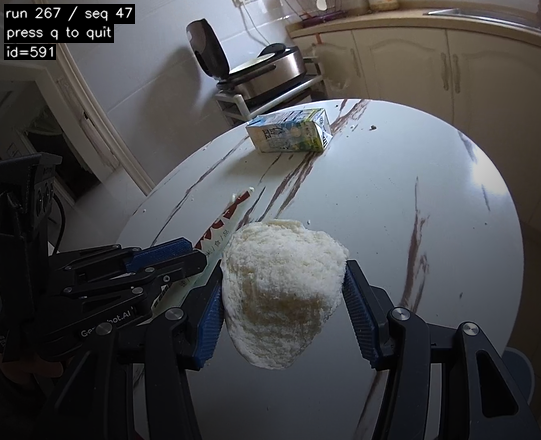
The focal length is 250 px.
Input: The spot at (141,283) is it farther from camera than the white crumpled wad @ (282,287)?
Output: Yes.
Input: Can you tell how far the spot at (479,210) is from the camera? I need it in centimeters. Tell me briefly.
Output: Somewhere near 16.5 cm.
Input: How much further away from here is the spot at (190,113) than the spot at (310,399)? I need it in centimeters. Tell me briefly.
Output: My estimate is 92.4 cm.
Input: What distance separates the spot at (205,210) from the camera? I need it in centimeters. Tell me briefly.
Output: It's roughly 32.8 cm from the lens.
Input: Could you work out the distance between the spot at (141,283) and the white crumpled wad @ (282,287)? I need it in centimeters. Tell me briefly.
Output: Just about 10.0 cm.
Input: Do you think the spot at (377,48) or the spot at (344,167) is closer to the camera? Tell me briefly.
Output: the spot at (344,167)
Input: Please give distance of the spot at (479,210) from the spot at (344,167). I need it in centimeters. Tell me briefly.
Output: roughly 16.0 cm
